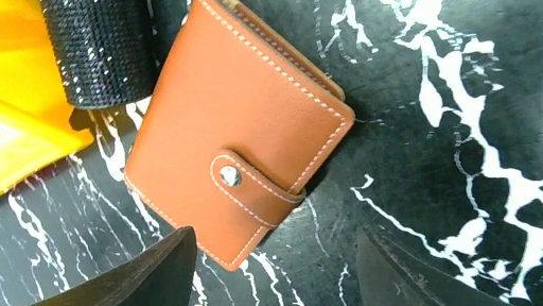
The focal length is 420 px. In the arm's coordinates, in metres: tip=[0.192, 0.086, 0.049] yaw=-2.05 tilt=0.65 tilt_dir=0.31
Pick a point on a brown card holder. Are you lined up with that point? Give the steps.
Brown card holder: pixel (244, 119)
Spot straight below the gripper: (319, 195)
Gap right in the picture: about -0.026 m
Gap up in the picture: about 0.035 m
Picture right, in the arm's axes = (cos(yaw), sin(yaw)) = (cos(-2.05), sin(-2.05)) = (-0.461, -0.887)
Picture up, in the arm's axes = (-sin(yaw), cos(yaw)) = (0.887, -0.461)
Move = gap right * picture right + gap up * picture up = -0.026 * (-0.461, -0.887) + 0.035 * (0.887, -0.461) = (0.043, 0.007) m
Goal = tip + move = (0.192, 0.086) + (0.043, 0.007) = (0.235, 0.093) m
Distance to move = sqrt(0.043^2 + 0.007^2) = 0.044 m
Lined up (within 0.02 m)? 0.044 >= 0.02, so no
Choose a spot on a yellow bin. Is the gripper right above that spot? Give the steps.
Yellow bin: pixel (4, 108)
Spot straight below the gripper: (319, 195)
Gap right in the picture: about -0.119 m
Gap up in the picture: about 0.036 m
Picture right, in the arm's axes = (cos(yaw), sin(yaw)) = (cos(-2.05), sin(-2.05)) = (-0.461, -0.887)
Picture up, in the arm's axes = (-sin(yaw), cos(yaw)) = (0.887, -0.461)
Move = gap right * picture right + gap up * picture up = -0.119 * (-0.461, -0.887) + 0.036 * (0.887, -0.461) = (0.087, 0.089) m
Goal = tip + move = (0.192, 0.086) + (0.087, 0.089) = (0.279, 0.175) m
Distance to move = sqrt(0.087^2 + 0.089^2) = 0.124 m
Lined up (within 0.02 m)? 0.124 >= 0.02, so no
